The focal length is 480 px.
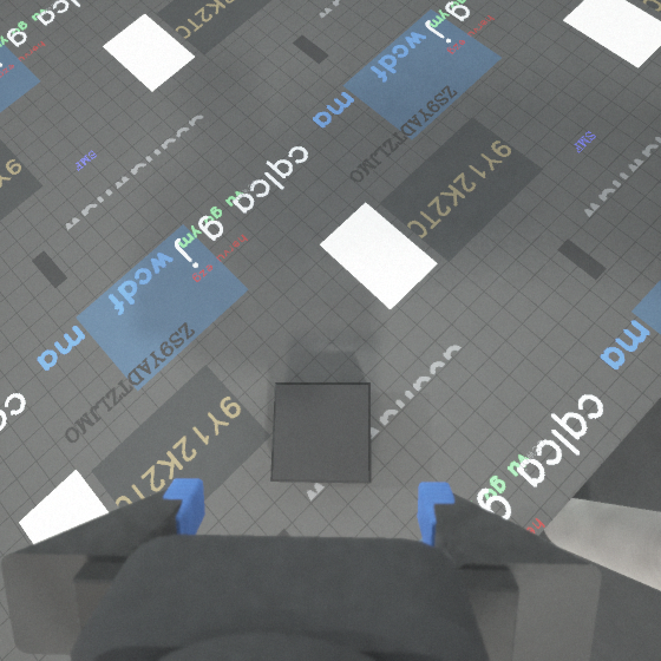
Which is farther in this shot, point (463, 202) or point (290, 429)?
point (463, 202)

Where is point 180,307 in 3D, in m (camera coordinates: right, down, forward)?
(-0.091, -0.014, 0.289)

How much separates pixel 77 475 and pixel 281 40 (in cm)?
31.2

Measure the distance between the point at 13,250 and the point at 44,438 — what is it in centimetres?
12.5

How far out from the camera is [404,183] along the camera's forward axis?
300 mm

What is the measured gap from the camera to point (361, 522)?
9.78 inches

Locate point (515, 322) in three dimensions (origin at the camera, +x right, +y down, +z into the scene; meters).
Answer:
(0.104, -0.004, 0.270)

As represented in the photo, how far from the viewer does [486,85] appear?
31.5 cm

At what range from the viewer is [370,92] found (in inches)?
12.60

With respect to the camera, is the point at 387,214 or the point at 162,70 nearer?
the point at 387,214

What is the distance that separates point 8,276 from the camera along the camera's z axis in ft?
0.996

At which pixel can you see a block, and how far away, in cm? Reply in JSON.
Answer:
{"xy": [321, 432], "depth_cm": 23.2}

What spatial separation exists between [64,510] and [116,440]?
0.146 feet

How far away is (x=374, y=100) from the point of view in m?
0.318

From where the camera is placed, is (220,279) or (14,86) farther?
(14,86)

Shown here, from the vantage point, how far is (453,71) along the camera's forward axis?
1.048 ft

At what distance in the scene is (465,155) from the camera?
0.990 ft
